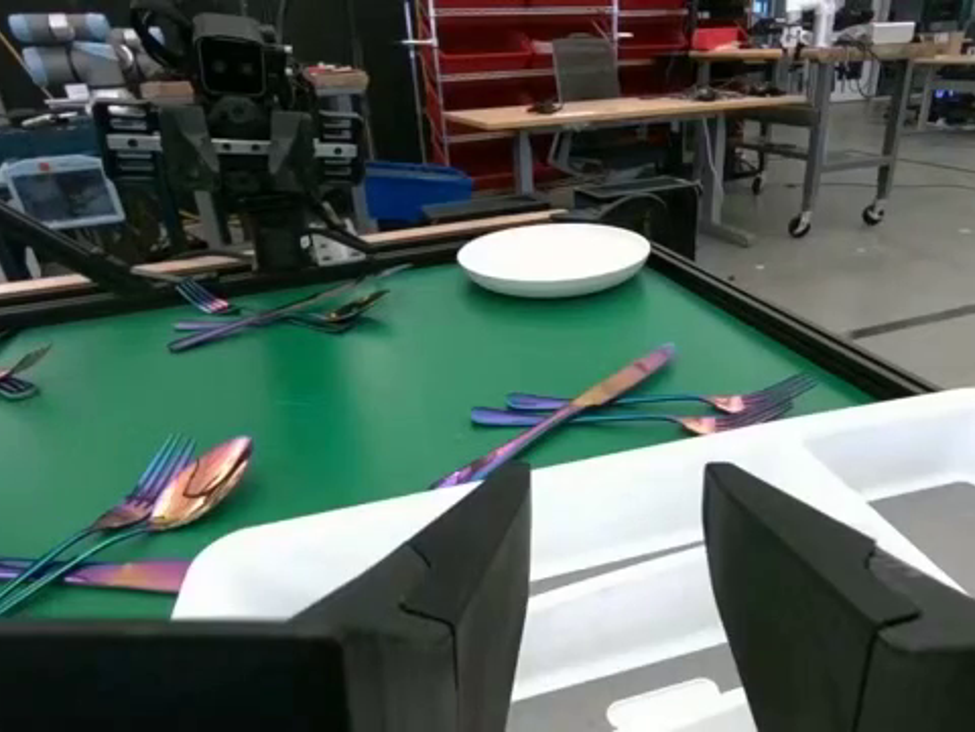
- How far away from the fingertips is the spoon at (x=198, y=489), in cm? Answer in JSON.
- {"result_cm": 31.2}
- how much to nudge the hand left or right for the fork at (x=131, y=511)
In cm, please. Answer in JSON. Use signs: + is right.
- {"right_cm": -24.0}
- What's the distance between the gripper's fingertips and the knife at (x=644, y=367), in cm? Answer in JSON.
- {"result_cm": 35.2}
